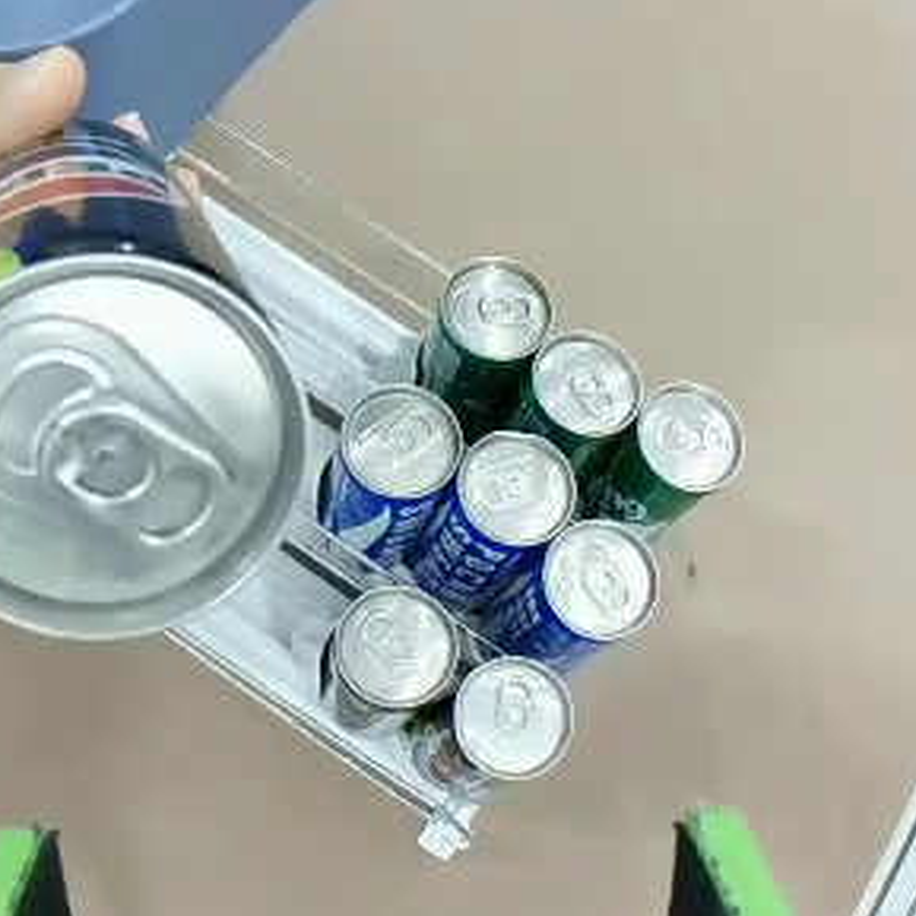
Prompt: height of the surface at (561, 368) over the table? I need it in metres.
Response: 0.142

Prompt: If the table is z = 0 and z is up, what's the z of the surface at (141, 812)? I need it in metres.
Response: 0.000

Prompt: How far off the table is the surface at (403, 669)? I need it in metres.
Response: 0.124

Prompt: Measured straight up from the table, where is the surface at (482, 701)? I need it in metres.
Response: 0.127

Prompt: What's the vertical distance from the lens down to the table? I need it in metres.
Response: 0.587

